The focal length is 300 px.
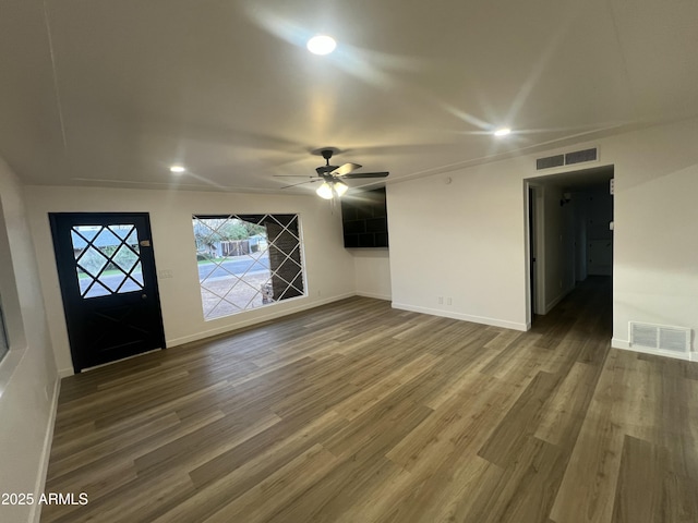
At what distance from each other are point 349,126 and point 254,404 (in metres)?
2.66

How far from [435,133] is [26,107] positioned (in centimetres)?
294

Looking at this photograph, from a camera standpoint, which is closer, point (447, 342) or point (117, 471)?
point (117, 471)

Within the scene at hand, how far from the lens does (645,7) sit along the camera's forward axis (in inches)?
50.7

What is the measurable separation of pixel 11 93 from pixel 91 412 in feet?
9.11

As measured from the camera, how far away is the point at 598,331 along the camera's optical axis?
3959 millimetres

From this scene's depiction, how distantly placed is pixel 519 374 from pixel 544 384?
0.78ft

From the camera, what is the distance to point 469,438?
2.16m

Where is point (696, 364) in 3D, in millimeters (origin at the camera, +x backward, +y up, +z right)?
(-2953, -1030, 3470)

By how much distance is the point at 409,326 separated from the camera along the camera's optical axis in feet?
15.3

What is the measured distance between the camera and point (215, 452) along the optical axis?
2188mm

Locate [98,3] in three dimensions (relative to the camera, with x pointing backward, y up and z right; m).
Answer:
(-1.08, 0.94, -0.91)

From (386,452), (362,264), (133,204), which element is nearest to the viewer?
(386,452)

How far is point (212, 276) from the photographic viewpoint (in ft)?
17.3

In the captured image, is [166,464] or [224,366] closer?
[166,464]

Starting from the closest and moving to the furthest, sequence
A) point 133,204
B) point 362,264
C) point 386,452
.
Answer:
1. point 386,452
2. point 133,204
3. point 362,264

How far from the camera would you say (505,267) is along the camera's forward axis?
4.22 m

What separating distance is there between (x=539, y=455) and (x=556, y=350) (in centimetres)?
196

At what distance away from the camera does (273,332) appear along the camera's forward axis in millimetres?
4848

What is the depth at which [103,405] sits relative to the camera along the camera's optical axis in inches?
117

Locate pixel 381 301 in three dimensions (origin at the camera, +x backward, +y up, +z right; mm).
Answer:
(-6492, -874, 707)

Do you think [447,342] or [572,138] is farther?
[447,342]

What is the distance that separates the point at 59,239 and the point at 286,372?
3348mm
